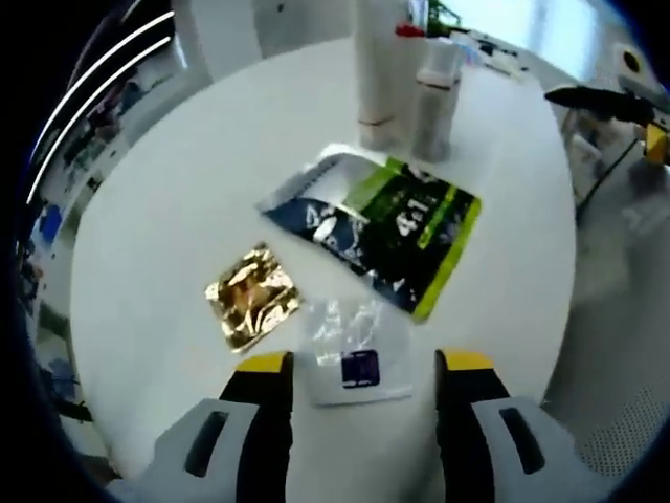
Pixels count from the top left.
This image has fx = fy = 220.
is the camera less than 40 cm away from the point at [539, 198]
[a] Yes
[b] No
a
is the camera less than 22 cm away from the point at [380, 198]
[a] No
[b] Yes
b
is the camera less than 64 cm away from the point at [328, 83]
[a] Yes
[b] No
a
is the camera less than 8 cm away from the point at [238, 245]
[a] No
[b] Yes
a
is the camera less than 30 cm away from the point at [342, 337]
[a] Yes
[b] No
a
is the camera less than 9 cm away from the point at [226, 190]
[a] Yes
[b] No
b
